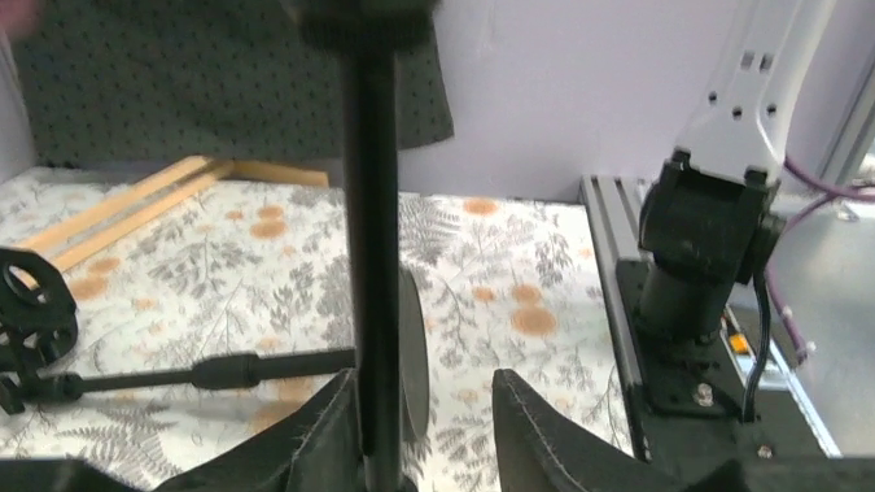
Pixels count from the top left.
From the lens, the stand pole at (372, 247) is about 10.4 centimeters away.
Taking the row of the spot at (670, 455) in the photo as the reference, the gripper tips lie above it.
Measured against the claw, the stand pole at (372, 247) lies left.
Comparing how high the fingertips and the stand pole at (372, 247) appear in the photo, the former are lower.
